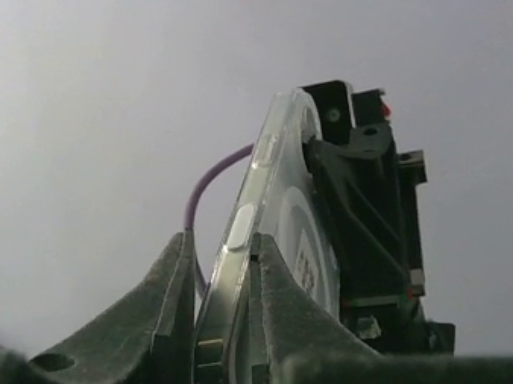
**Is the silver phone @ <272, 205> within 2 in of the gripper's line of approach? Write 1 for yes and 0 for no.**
1

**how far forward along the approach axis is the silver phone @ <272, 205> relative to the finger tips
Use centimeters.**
2.4

